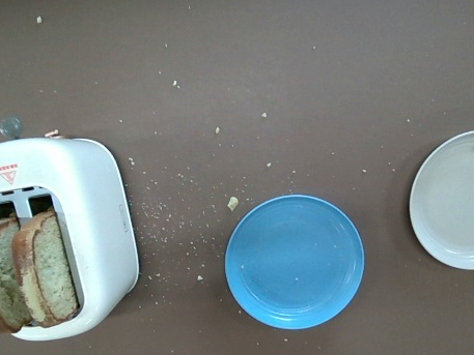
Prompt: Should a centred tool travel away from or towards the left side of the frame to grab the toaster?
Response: towards

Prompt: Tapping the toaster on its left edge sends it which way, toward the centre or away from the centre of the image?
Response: toward the centre

